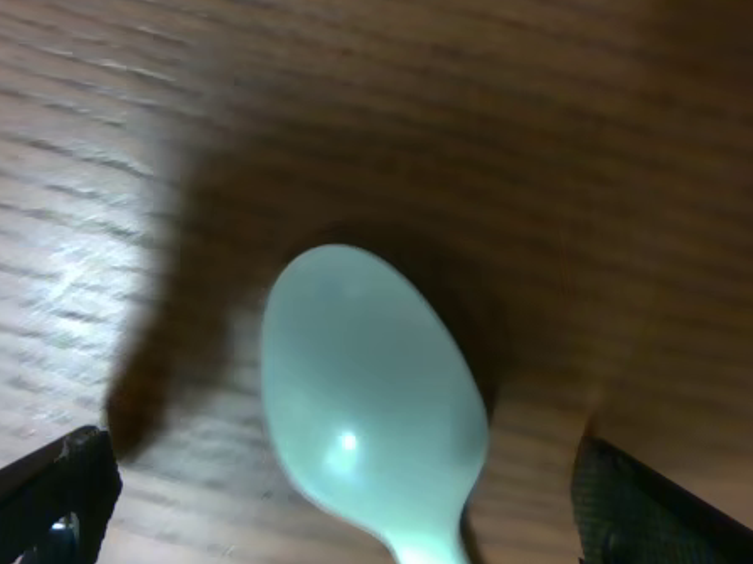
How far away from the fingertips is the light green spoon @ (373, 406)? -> 1.8 centimetres
